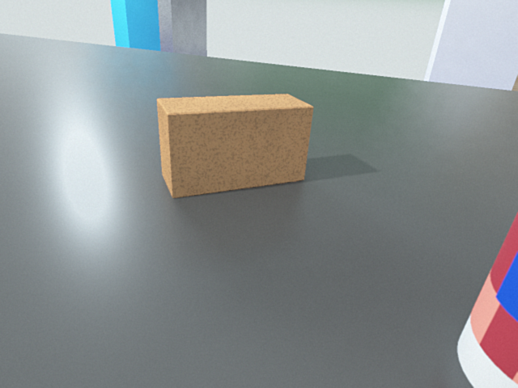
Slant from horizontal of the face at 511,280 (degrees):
90
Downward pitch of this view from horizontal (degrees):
28
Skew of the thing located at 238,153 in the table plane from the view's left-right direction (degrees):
23
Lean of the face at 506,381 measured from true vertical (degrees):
0
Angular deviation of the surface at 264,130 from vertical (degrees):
0
